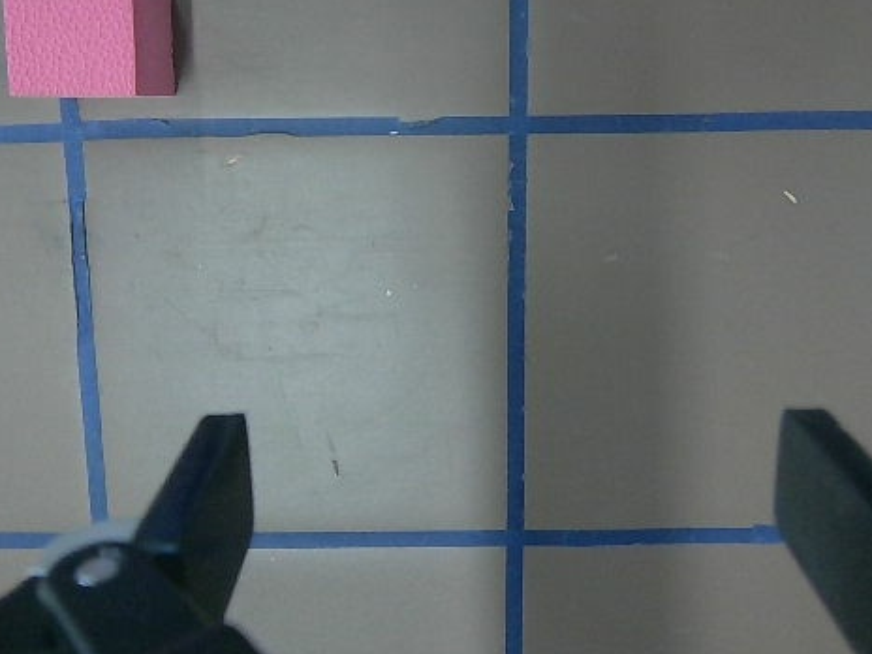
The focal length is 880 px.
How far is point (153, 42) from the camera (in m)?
0.43
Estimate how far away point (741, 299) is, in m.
0.49
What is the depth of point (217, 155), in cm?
47.5
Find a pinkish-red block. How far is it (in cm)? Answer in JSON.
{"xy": [85, 29], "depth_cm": 40.7}
